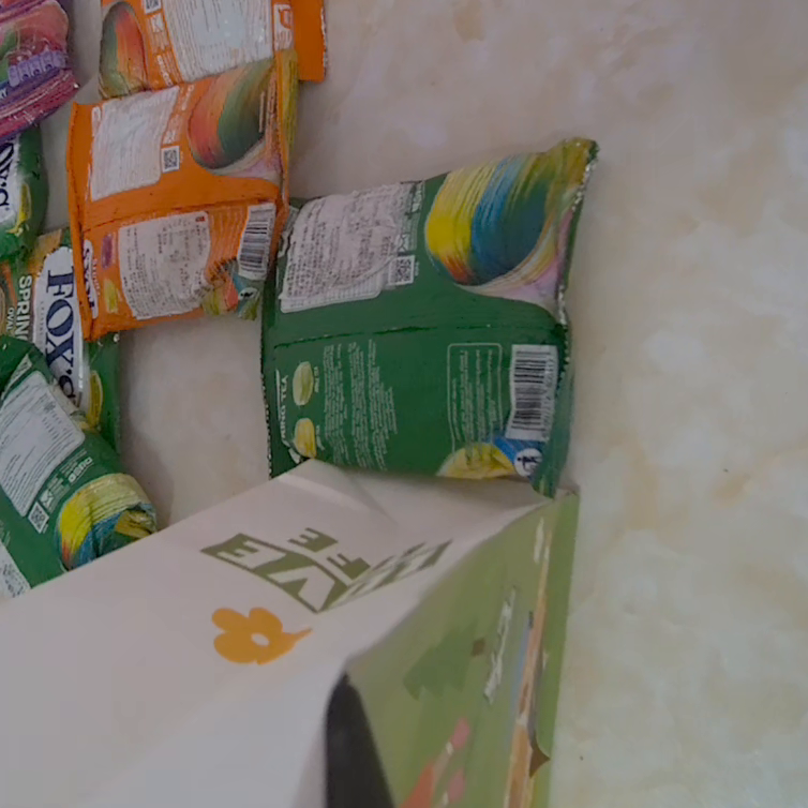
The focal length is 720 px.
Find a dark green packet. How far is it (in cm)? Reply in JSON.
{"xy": [414, 317], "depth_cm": 29.2}
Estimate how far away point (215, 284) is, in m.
0.366
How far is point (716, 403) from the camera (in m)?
0.272
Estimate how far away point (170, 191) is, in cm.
37.2
